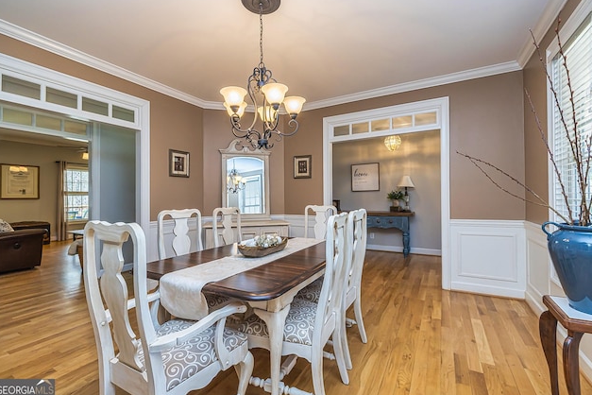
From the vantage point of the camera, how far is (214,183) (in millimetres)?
4315

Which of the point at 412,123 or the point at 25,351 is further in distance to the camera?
the point at 412,123

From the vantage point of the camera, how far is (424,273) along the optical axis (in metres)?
4.08

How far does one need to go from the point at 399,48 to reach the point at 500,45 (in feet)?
3.28

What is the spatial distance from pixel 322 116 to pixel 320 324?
3.44 metres

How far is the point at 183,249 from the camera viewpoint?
238cm

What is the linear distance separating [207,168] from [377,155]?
3.59 m

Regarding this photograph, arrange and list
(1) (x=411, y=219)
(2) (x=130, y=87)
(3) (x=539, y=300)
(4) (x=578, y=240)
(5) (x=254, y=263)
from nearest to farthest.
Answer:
(4) (x=578, y=240), (5) (x=254, y=263), (3) (x=539, y=300), (2) (x=130, y=87), (1) (x=411, y=219)

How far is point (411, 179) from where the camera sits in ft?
18.2

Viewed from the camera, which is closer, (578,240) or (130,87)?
(578,240)

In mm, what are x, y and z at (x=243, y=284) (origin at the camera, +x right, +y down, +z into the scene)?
(-263, 435, 1350)

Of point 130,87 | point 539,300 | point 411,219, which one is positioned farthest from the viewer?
point 411,219

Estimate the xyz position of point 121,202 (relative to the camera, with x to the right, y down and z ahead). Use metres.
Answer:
(-2.84, 0.09, 4.43)

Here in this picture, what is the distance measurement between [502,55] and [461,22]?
3.13 feet

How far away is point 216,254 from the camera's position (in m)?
2.07

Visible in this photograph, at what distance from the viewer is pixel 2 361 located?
1892 millimetres

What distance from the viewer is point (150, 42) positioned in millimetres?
2615

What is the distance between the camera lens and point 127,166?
4549 millimetres

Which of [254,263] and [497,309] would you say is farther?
[497,309]

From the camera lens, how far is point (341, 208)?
20.5 ft

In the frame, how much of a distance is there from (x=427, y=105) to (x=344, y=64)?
1.27 meters

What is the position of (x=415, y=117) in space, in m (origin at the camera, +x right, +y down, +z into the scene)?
(1.58, -1.05, 3.57)

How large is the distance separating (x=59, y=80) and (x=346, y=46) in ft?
9.41
